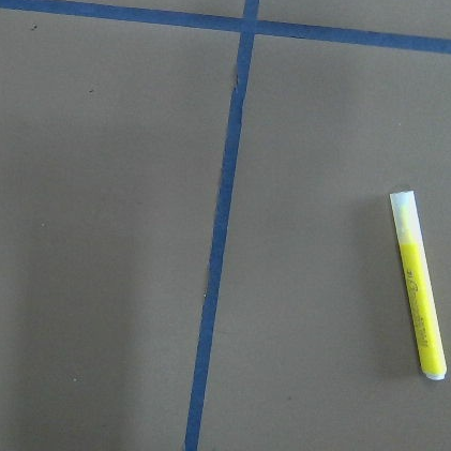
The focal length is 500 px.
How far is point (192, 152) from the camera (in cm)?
36.7
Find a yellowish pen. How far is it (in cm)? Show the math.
Pixel: (432, 357)
Opposite edges: (401, 191), (436, 379)
Size in pixels = √((436 - 401)² + (379 - 191)²) = 191 px
Actual size ≈ 13.5 cm
Distance from the camera = focal length × actual size / size in pixels = 500 × 13.5 / 191 = 35.3 cm
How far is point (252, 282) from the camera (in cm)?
36.5
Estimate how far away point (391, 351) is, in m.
0.358
